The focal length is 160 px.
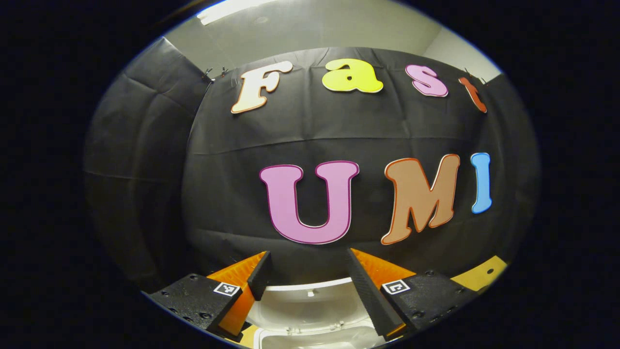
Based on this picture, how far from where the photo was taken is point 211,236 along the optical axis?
1.608 ft

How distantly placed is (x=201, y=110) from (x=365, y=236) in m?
0.926

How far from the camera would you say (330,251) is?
454 millimetres

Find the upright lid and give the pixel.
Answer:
(310, 305)

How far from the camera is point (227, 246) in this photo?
0.488 metres

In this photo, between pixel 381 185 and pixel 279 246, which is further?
pixel 279 246

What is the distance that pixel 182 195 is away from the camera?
0.485 m

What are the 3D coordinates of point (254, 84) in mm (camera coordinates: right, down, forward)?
(-243, -454, 523)

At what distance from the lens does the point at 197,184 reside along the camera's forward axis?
0.507 meters

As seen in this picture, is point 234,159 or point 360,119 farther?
point 234,159

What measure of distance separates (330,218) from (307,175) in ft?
0.553

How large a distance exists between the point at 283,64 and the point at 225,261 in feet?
3.315

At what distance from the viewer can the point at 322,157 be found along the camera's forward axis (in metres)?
0.460

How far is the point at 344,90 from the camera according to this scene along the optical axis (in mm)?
448

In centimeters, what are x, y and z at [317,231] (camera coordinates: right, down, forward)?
(2.6, 20.3, 46.1)

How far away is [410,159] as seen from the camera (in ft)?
1.186

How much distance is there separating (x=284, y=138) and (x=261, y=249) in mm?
452
